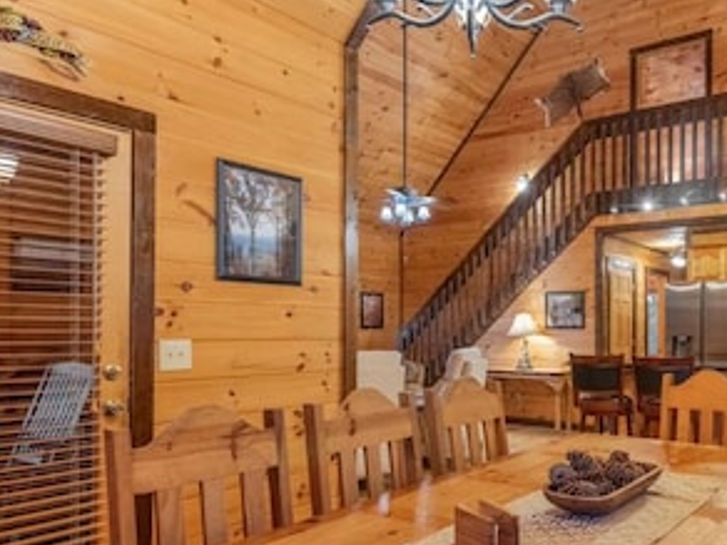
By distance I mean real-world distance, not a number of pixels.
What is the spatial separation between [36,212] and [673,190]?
18.5 ft

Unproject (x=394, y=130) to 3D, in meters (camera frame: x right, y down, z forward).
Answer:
(0.46, -1.67, 7.98)

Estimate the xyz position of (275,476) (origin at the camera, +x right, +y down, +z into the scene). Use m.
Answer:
(-0.22, 0.55, 1.78)

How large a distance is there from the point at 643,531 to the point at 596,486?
0.57ft

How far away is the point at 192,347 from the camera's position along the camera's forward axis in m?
2.93

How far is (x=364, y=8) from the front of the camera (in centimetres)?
353

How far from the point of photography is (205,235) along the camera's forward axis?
9.89ft

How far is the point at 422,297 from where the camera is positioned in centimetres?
886

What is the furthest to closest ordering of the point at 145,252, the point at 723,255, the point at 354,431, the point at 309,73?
the point at 723,255 > the point at 309,73 > the point at 145,252 > the point at 354,431

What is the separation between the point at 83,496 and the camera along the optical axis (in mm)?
2552

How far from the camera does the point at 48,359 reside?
2.57m

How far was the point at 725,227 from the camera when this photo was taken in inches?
231

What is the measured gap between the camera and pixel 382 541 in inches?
55.1

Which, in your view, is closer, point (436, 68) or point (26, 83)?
point (26, 83)

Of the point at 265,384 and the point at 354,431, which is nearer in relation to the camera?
the point at 354,431

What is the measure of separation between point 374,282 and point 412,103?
7.69 ft

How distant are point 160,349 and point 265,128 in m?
1.12

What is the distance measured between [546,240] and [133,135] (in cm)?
524

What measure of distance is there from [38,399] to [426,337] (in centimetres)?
604

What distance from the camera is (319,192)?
346 cm

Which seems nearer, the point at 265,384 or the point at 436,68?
the point at 265,384

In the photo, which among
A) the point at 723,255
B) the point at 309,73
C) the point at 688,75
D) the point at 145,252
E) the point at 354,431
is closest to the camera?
the point at 354,431

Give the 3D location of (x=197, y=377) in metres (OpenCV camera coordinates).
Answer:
(-0.65, 0.45, 2.93)
